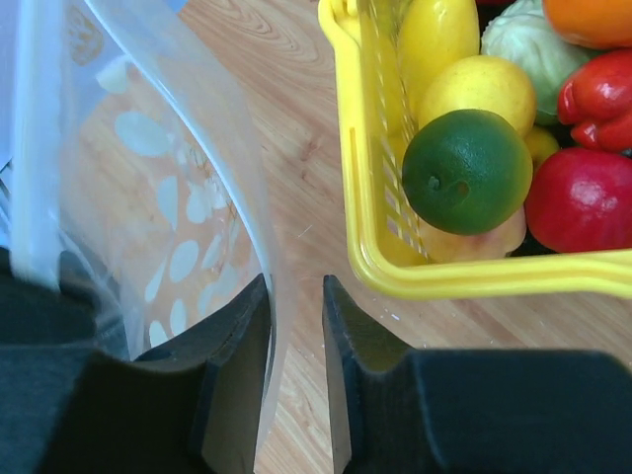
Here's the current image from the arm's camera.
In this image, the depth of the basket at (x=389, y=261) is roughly 16 centimeters.
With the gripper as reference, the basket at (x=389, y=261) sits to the right.
